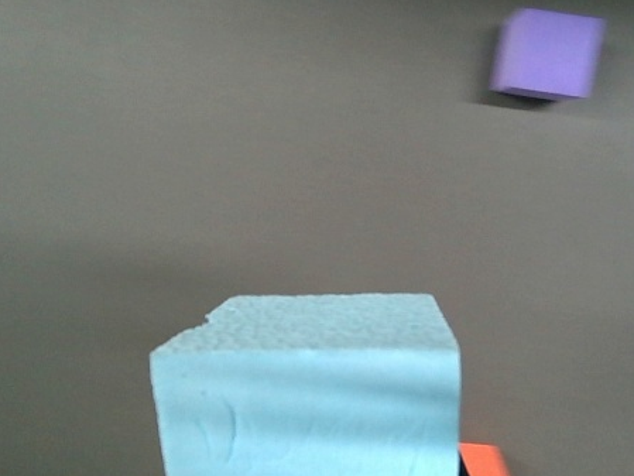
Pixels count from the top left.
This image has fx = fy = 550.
which one is more distant the orange block @ x=483, y=465 or the blue block @ x=307, y=406
Answer in JSON.
=> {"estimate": "orange block"}
point x=312, y=160 further from lens than the purple block @ x=548, y=54
Answer in JSON.
=> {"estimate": true}
please estimate depth for point x=397, y=319
Use mm. Roughly is fine. Answer in JSON.
=> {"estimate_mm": 128}
Estimate the distance that separates the orange block @ x=483, y=465 and the blue block @ x=307, y=406. Use mm. Roughly is fine. Answer in JSON.
=> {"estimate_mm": 495}
How far away from the viewer does point x=132, y=442 sit? Use mm. Roughly is fine. Answer in JSON.
=> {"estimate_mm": 593}
Please give distance of the purple block @ x=548, y=54 from point x=157, y=103. Use mm. Roughly is fine. Answer in JSON.
=> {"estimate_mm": 345}
